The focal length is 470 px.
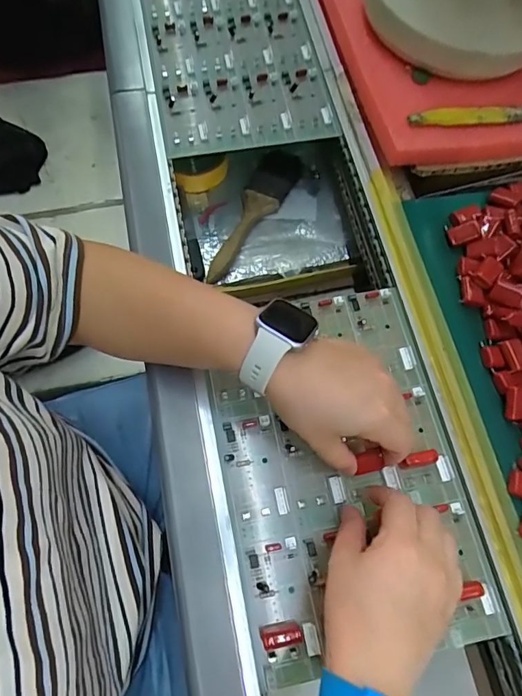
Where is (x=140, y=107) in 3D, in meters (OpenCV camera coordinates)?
(-0.124, -0.246, 0.478)

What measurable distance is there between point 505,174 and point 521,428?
0.258m

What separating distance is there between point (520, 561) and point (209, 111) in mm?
500

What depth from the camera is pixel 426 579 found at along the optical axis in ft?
0.898

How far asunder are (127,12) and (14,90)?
38.8cm

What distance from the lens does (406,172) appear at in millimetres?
463

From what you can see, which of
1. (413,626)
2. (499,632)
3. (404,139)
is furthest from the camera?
(404,139)

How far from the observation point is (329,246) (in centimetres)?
54.4

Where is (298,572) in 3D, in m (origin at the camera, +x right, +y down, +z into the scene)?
(0.028, 0.168, 0.346)

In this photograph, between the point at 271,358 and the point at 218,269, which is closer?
the point at 271,358

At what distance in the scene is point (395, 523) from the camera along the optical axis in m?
0.295

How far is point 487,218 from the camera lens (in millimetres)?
454

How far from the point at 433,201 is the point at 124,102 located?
332 millimetres

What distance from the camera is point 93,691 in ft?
0.954

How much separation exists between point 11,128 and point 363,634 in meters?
0.776

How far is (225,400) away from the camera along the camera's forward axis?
394mm

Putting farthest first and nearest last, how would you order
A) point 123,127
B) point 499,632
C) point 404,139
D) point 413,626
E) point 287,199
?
point 287,199 > point 123,127 > point 404,139 > point 499,632 > point 413,626

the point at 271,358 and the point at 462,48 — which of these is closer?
the point at 271,358

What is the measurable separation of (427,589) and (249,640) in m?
0.138

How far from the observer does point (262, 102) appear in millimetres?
509

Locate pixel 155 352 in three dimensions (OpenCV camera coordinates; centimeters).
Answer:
(-8.1, 0.4, 35.2)

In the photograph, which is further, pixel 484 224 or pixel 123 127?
pixel 123 127

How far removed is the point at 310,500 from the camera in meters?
0.364
